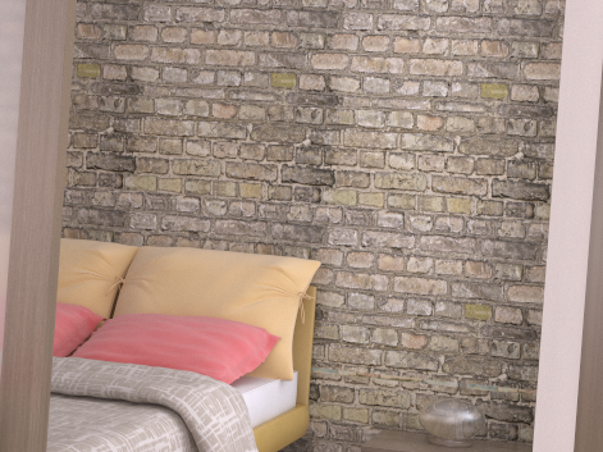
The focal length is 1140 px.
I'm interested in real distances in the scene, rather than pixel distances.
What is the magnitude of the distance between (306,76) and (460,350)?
146 cm

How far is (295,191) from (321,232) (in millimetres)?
232

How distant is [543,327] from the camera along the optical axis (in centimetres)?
218

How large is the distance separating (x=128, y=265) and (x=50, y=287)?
2.96m

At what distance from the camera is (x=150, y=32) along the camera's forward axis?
5.58m

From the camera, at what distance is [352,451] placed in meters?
5.27

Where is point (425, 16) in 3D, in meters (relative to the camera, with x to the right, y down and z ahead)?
(0.57, -0.96, 5.15)

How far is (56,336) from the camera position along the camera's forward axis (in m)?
5.05

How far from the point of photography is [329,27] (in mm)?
5298

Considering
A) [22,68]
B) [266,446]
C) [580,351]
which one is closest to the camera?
[580,351]

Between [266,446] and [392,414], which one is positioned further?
[392,414]

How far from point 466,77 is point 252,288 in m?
1.35

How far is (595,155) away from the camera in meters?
2.00

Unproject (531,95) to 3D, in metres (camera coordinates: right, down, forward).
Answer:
(1.03, -0.59, 5.00)

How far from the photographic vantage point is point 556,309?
2.14 metres

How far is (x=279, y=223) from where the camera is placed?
212 inches

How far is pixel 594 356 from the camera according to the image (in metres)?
1.98

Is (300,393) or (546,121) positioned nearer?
(546,121)

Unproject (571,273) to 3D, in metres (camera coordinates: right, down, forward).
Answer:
(0.51, 0.09, 2.10)

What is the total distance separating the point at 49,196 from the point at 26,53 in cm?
32

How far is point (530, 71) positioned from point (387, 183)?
0.83 metres

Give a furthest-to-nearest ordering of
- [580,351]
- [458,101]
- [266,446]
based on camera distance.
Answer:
[458,101] > [266,446] > [580,351]

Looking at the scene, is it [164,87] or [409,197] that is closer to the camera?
[409,197]
